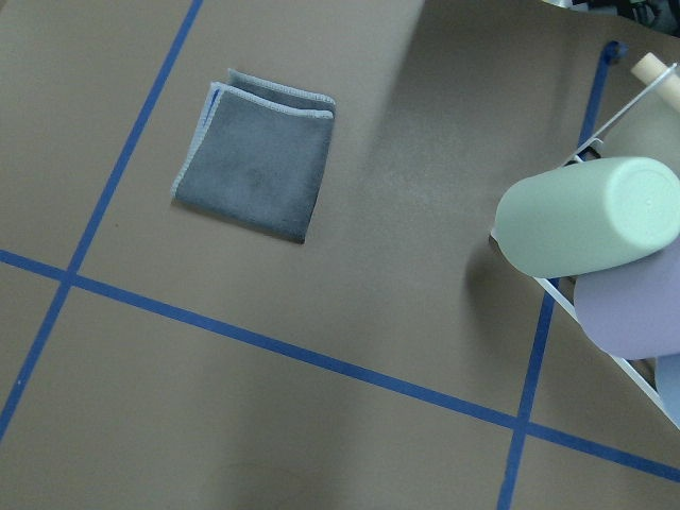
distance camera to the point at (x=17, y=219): 43.9 cm
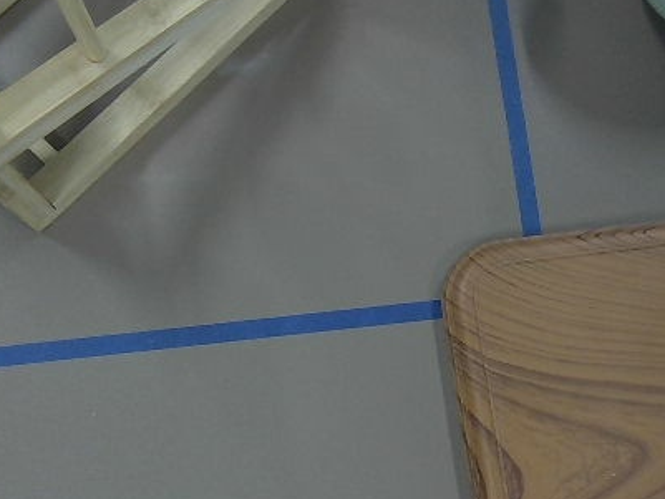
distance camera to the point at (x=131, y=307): 39.0 cm
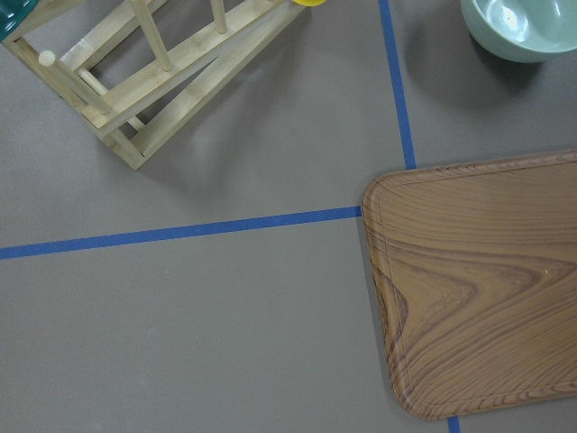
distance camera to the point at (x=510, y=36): 41.3 cm
